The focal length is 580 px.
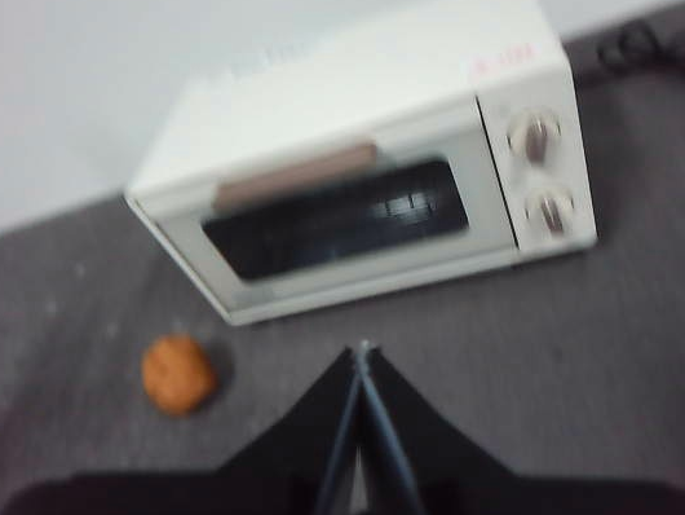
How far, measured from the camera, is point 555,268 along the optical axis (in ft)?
1.716

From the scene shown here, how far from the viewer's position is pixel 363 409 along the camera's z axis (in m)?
0.109

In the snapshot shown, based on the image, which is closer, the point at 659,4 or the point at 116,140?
the point at 659,4

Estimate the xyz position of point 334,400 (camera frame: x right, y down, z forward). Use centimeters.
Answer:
(-0.1, 2.5, 10.1)

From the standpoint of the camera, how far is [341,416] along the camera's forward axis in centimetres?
9.6

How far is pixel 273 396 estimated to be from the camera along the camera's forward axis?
0.541 m

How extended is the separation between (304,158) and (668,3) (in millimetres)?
622

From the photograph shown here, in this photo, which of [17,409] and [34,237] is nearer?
[17,409]

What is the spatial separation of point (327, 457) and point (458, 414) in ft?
1.303

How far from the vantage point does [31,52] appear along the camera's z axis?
31.76 inches

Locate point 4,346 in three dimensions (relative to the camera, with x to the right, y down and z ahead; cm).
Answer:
(-43.1, 11.3, 76.8)

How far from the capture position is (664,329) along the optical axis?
44.2 cm

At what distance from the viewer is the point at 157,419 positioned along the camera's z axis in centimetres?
57.5

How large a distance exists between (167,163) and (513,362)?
33.1 cm

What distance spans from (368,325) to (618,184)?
0.282 meters

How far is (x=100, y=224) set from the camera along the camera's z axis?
0.913 metres

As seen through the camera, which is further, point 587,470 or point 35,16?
point 35,16
